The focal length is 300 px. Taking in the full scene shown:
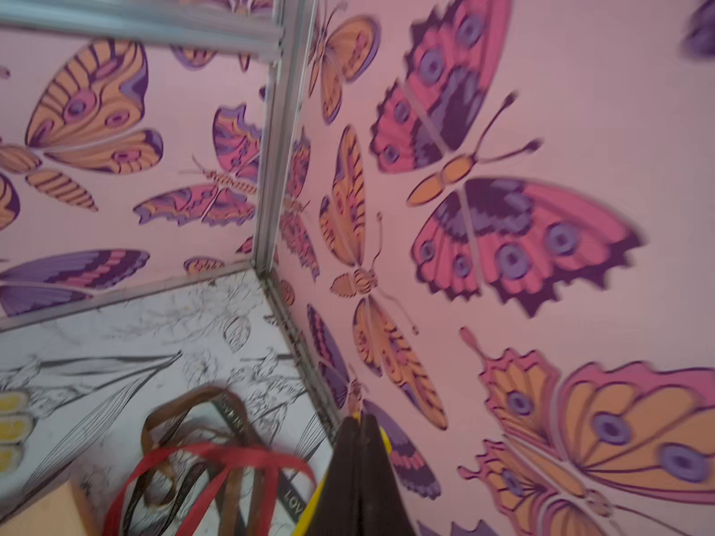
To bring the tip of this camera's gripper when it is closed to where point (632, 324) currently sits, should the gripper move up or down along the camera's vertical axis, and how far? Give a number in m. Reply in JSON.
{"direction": "up", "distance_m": 0.019}

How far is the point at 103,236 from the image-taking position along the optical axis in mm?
454

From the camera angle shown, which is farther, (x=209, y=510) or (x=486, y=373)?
(x=209, y=510)

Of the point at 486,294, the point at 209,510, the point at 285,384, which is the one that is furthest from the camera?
the point at 285,384

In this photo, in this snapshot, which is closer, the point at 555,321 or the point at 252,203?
the point at 555,321

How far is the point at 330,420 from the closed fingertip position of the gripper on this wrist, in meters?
0.498

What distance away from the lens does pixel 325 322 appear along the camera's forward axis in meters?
0.509

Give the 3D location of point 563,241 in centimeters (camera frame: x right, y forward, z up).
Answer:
(13.2, 19.2, 1.6)

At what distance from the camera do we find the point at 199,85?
37.8cm

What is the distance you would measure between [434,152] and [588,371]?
0.186m

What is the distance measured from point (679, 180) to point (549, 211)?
0.192 ft

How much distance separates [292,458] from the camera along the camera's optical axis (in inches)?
17.18

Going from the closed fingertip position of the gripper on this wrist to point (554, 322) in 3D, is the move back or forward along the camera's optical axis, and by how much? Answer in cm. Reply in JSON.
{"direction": "forward", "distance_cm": 11.2}

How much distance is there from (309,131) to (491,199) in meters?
0.285

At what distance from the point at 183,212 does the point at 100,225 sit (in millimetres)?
110

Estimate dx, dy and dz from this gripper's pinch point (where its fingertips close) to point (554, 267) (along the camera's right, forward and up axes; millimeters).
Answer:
(130, 104, 49)

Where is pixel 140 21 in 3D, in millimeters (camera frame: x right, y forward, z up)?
(-213, 291, 226)

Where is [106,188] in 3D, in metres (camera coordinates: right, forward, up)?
(-0.343, 0.410, 0.101)

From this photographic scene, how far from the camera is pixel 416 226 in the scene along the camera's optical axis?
29.0 centimetres

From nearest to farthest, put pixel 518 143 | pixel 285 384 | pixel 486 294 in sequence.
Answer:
1. pixel 518 143
2. pixel 486 294
3. pixel 285 384

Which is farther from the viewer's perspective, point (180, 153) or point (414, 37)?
point (180, 153)

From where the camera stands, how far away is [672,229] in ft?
0.497

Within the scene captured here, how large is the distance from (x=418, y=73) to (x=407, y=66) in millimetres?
15

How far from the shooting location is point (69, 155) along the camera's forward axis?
1.190 ft

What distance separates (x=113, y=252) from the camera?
481 mm

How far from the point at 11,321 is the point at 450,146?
0.649 meters

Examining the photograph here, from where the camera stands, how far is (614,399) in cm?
18.8
